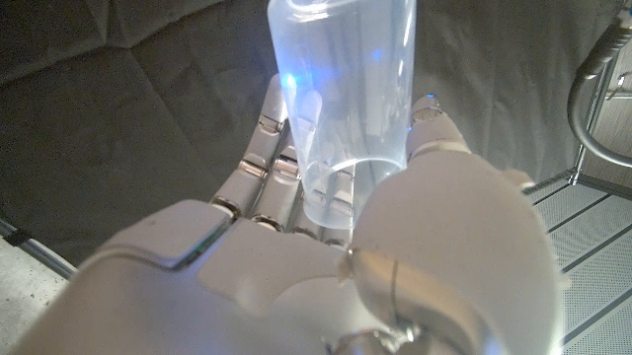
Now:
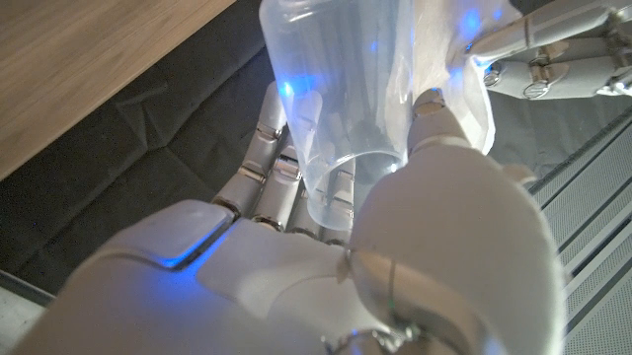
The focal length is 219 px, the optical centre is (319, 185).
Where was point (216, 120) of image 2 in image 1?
[195, 43]
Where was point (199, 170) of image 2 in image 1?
[163, 90]
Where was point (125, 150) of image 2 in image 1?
[76, 34]
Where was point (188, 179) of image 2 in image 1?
[147, 95]
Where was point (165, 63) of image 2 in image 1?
out of view
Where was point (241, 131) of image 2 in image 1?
[220, 65]
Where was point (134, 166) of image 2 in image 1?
[84, 57]
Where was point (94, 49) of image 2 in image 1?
out of view
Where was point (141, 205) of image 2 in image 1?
[84, 105]
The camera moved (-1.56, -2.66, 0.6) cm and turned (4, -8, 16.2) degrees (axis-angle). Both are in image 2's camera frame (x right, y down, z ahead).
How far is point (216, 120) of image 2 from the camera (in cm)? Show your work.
In image 1: (195, 43)
Lens distortion: small, but non-square pixels can throw off triangulation
Estimated depth ~ 43.4 cm
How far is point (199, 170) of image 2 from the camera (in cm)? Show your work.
In image 1: (163, 90)
Lens distortion: small, but non-square pixels can throw off triangulation
Estimated depth ~ 45.0 cm
